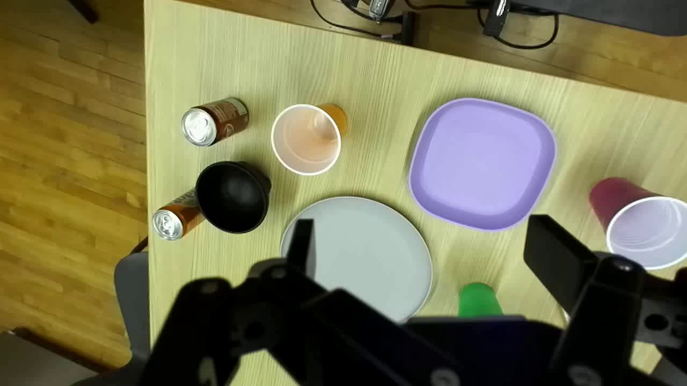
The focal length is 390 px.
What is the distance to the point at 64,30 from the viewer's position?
1469 mm

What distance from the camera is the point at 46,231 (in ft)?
6.050

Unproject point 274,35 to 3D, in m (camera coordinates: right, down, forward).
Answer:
(-0.107, -0.226, 0.577)

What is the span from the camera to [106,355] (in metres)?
2.069

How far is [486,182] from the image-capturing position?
0.583 m

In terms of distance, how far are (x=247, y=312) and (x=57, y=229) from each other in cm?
217.7

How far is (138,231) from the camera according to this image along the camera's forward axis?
5.643ft

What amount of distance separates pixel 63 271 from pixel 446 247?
79.89 inches

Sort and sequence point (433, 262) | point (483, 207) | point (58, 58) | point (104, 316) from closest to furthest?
point (483, 207) < point (433, 262) < point (58, 58) < point (104, 316)

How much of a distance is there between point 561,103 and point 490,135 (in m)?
0.097

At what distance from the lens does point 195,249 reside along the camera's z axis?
749 millimetres

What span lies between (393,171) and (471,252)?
0.600 ft

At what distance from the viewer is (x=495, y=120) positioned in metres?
0.550

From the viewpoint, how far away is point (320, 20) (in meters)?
1.277

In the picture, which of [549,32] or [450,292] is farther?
[549,32]

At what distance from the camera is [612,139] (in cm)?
52.9

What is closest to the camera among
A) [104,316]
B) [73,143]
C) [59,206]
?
[73,143]

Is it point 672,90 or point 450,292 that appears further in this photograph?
point 672,90

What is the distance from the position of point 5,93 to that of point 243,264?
1611 millimetres

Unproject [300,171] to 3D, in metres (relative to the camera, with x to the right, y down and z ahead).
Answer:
(-0.061, -0.023, 0.514)

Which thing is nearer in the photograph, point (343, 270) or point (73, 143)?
point (343, 270)

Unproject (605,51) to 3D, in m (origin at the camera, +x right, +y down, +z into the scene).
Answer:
(0.747, -0.399, 1.136)

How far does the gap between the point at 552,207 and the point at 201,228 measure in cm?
59.3
